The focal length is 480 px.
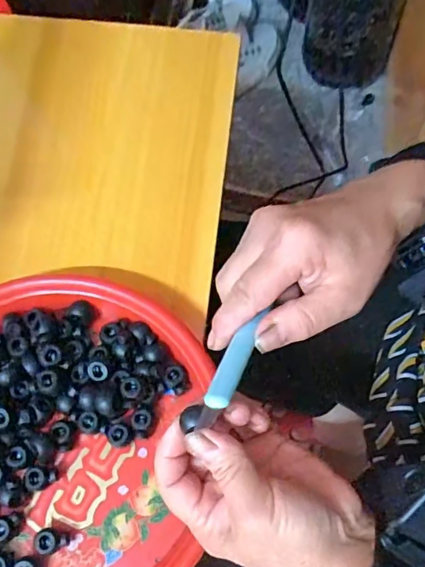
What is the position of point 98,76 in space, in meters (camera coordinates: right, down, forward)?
(-0.094, -0.162, 0.465)

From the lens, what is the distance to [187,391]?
1.099ft

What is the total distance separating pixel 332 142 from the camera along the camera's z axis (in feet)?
3.148

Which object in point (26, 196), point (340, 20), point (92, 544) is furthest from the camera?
point (340, 20)

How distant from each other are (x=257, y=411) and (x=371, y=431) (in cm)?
13.8

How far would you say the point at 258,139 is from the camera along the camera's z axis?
3.316 feet

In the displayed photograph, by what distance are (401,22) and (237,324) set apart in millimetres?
870

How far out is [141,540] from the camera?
297 mm

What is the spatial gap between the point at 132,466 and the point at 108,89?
0.318m

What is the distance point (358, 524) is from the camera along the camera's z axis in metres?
0.226

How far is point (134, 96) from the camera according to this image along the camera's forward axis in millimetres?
466

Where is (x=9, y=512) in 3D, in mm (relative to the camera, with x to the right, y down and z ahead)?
(-139, 156, 305)

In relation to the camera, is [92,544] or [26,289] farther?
[26,289]

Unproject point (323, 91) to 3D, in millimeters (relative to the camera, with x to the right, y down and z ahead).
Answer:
(216, -342, 1034)

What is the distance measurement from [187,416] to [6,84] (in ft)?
1.141

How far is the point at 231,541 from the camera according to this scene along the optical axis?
22.6cm

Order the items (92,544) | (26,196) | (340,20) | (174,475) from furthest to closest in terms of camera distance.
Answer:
(340,20)
(26,196)
(92,544)
(174,475)

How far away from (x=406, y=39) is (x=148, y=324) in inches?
33.29

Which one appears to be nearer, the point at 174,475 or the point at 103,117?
the point at 174,475

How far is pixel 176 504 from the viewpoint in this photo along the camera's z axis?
23.9cm

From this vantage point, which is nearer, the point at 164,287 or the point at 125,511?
the point at 125,511

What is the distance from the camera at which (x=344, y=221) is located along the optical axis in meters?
0.267

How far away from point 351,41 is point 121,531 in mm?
945
